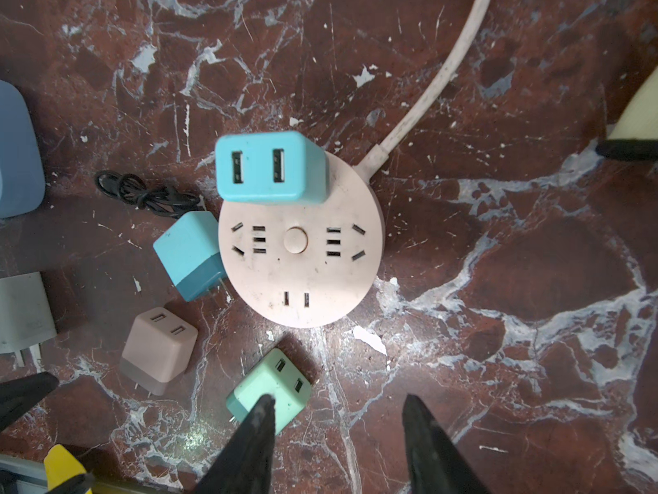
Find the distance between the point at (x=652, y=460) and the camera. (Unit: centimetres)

16.2

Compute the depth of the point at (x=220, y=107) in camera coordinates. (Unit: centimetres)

19.4

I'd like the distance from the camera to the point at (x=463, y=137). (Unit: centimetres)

16.3

